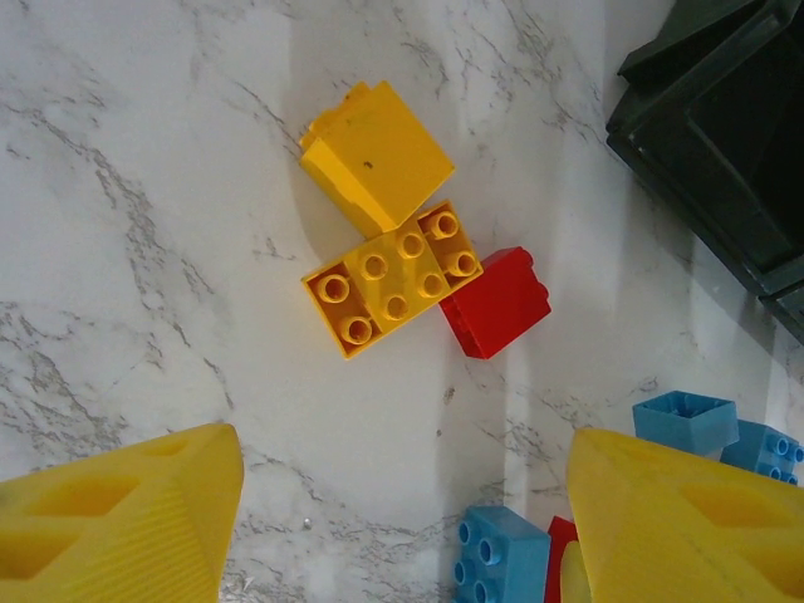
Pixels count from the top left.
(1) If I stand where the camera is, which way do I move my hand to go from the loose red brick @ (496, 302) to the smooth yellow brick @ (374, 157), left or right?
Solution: Left.
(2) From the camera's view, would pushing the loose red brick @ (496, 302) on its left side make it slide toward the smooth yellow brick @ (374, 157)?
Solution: No.
